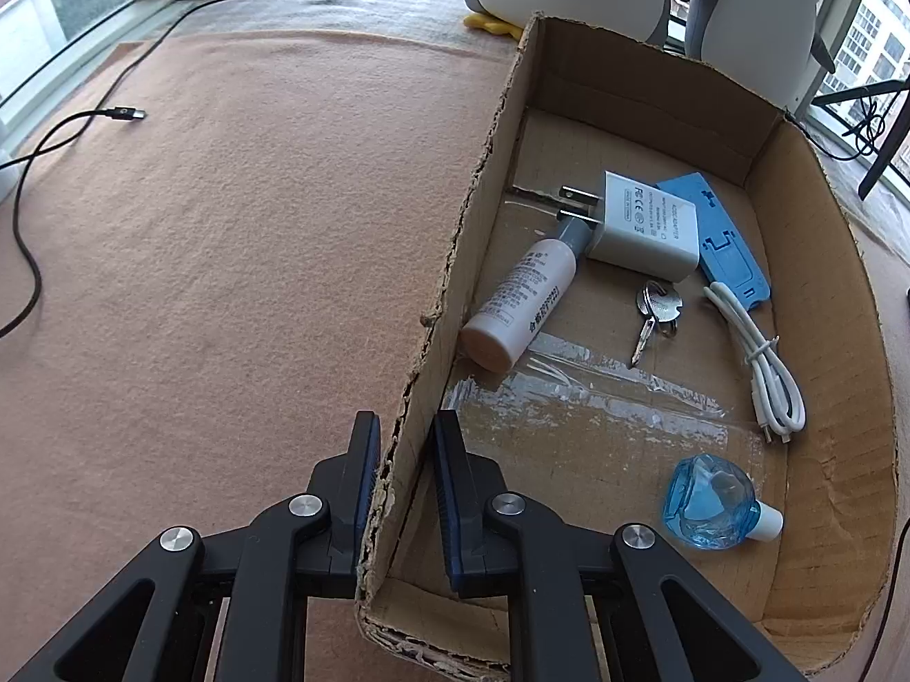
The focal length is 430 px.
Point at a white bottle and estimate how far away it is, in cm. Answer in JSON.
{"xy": [520, 297], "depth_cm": 13.2}
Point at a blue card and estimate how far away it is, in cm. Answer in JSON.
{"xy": [727, 249], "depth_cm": 16.3}
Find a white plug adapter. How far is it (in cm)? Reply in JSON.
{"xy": [645, 224], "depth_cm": 14.8}
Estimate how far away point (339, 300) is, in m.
0.160
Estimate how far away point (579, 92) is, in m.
0.203
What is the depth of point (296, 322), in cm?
15.5
